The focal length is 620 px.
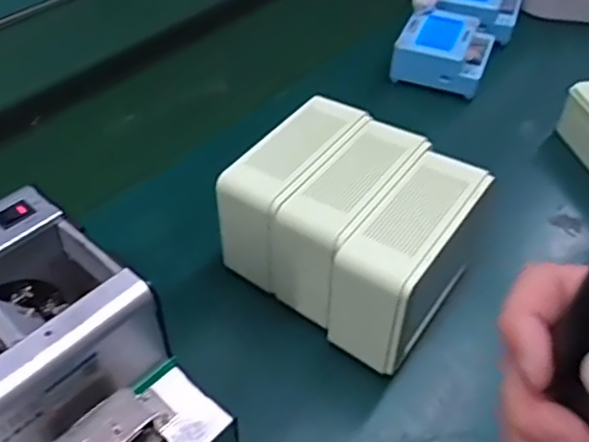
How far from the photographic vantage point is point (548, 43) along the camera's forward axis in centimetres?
83.1

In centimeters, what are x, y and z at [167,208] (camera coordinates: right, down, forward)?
(-11.2, -1.1, 54.8)

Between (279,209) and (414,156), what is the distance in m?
0.112

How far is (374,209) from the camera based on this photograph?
1.392 ft

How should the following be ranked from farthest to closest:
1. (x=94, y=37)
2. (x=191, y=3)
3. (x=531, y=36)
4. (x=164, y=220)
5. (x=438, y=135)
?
(x=191, y=3) > (x=94, y=37) > (x=531, y=36) > (x=438, y=135) > (x=164, y=220)

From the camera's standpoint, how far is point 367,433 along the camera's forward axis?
1.400 feet

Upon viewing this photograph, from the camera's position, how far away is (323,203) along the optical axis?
0.429 metres

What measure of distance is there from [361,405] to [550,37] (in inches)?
24.00

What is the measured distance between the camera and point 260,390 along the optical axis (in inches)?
17.30

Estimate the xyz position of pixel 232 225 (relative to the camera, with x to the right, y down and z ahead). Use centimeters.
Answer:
(-4.6, 0.3, 46.7)

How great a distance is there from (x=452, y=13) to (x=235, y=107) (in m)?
0.277

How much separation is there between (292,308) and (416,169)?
0.140 metres

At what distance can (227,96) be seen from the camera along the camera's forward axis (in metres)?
0.747

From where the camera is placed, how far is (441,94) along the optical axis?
0.723m

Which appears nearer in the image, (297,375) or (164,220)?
(297,375)

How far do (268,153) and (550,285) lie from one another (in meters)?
0.272

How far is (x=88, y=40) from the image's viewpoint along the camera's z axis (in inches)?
42.28

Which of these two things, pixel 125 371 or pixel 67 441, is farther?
pixel 125 371

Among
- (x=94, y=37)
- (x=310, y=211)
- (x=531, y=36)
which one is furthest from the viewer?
(x=94, y=37)

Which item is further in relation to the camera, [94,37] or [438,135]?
[94,37]

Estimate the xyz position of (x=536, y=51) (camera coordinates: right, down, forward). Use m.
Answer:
(0.313, -0.220, 0.822)

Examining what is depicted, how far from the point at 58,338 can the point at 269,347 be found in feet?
0.619

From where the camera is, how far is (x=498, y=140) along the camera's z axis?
0.679 m
